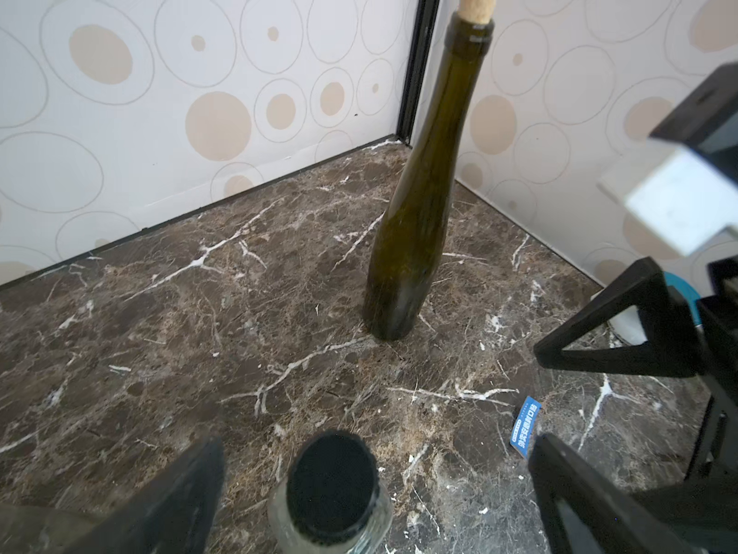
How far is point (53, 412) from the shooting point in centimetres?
33.7

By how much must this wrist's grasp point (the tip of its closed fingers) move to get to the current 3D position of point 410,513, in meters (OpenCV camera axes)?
(0.040, 0.174, 0.218)

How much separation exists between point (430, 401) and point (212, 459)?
0.328 meters

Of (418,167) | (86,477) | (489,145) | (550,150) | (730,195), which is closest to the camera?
(730,195)

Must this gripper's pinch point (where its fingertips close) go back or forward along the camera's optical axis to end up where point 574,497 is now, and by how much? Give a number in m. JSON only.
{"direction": "back", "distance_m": 0.021}

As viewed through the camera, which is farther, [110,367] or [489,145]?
[489,145]

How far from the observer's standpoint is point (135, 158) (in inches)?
18.09

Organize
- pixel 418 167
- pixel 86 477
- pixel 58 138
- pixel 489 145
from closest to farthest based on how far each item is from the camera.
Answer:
pixel 418 167 → pixel 86 477 → pixel 58 138 → pixel 489 145

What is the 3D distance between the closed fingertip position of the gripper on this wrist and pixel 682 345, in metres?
0.184

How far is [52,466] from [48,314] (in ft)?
0.600

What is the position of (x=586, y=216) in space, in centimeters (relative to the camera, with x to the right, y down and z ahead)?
(40.1, -10.5, 55.9)

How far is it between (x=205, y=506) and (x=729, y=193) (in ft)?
0.548

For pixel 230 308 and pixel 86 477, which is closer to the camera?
pixel 86 477

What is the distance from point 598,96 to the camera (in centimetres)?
47.1

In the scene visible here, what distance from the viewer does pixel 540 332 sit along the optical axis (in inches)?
17.88

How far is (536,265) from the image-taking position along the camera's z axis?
0.534m

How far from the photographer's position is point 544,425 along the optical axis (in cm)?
37.7

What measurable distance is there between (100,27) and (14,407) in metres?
0.402

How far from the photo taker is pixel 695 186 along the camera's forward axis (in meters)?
0.086

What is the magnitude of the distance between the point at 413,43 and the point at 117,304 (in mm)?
687

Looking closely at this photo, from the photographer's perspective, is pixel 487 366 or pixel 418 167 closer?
pixel 418 167

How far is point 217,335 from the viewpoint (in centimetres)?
40.4

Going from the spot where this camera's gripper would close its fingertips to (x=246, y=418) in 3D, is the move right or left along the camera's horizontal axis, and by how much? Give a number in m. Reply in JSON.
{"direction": "left", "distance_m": 0.138}

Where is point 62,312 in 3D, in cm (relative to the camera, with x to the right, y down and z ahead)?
(-38.8, 4.2, 40.2)

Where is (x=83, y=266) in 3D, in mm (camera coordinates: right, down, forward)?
(-401, -15, 445)

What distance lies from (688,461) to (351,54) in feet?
2.498

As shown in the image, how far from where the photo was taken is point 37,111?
1.208 ft
